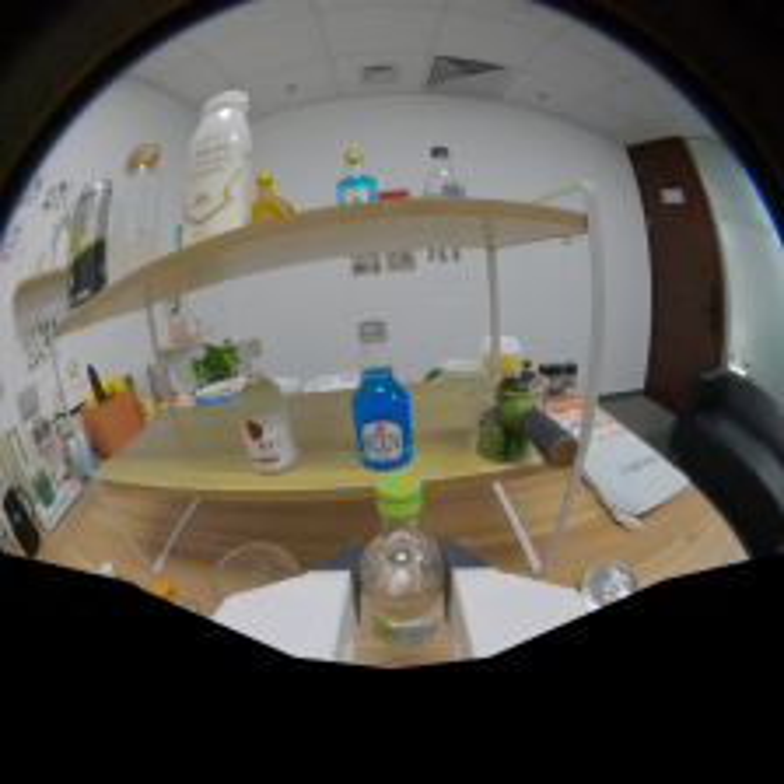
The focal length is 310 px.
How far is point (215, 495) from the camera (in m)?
0.196
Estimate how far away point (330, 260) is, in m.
1.784
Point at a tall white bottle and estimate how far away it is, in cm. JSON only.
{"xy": [218, 173], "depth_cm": 13.2}
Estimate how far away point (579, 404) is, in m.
0.619
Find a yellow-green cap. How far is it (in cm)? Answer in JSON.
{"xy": [397, 495], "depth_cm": 9.9}
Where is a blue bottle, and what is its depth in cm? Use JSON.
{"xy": [383, 414], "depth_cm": 19.3}
